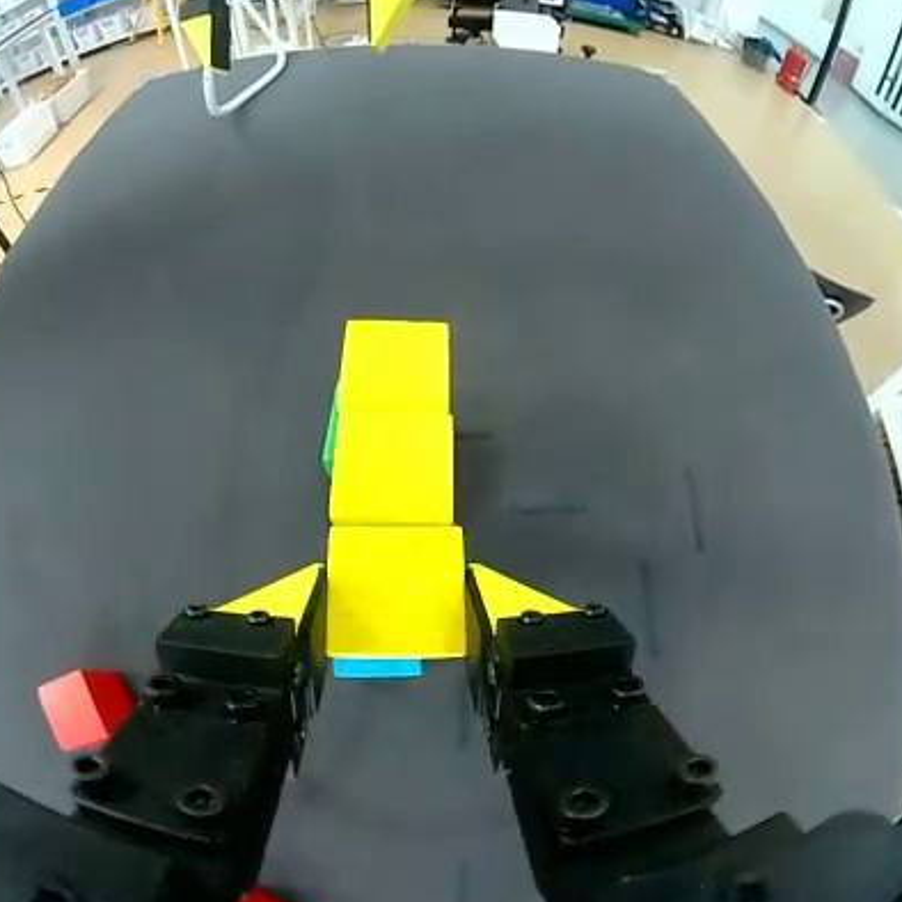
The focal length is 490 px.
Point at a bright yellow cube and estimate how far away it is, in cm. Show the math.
Location: (394, 360)
Opposite edges: (342, 372), (447, 372)
Span in the image = 447 − 342 = 105 px
True span ≈ 2.7 cm
Depth = focal length × true span / span in the image = 490 × 2.7 / 105 = 12.6 cm
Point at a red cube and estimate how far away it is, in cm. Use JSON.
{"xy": [85, 703], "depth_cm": 12.7}
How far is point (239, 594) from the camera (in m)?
0.182
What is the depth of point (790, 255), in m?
0.288
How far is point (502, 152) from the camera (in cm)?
33.5
